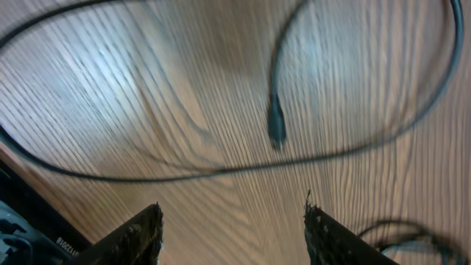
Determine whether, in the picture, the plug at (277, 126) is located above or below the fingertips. above
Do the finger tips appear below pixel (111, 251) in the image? no
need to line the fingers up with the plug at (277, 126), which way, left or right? right
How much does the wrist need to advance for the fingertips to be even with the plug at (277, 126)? 109 mm
